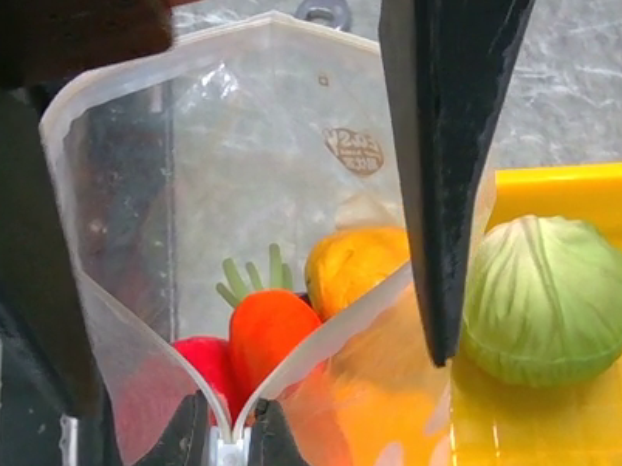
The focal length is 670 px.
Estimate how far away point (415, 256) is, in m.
0.130
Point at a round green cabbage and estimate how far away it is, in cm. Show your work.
Location: (551, 307)
Opposite edges: (544, 386), (562, 218)
Size in pixels = √((562 - 544)² + (386 - 218)²) = 169 px
Physical size ≈ 9.1 cm
Distance = focal length · physical size / size in pixels = 670 · 9.1 / 169 = 36.1 cm
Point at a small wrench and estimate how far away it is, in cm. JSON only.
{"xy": [328, 5], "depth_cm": 53.5}
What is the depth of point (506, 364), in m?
0.365
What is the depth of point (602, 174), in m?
0.390
